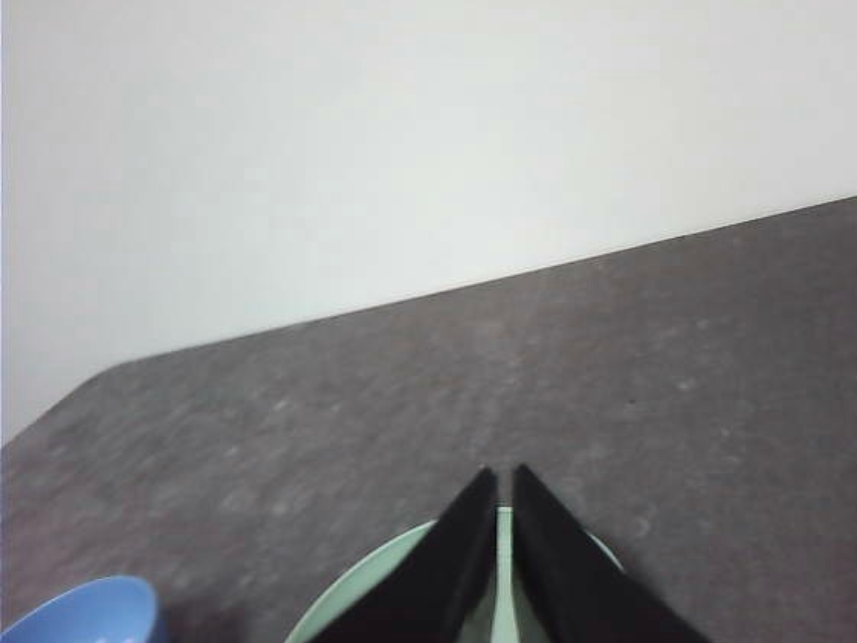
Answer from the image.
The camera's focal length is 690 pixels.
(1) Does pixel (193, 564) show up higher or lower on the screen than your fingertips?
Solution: lower
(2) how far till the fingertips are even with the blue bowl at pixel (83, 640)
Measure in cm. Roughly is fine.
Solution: 23 centimetres
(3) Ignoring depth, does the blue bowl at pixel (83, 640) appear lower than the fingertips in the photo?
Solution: yes
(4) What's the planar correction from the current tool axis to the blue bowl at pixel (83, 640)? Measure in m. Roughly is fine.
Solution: left by 0.27 metres, then down by 0.27 metres
